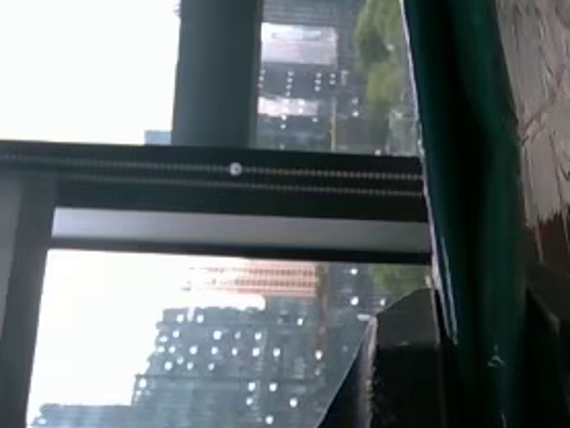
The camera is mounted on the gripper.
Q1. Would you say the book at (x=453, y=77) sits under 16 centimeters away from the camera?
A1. Yes.

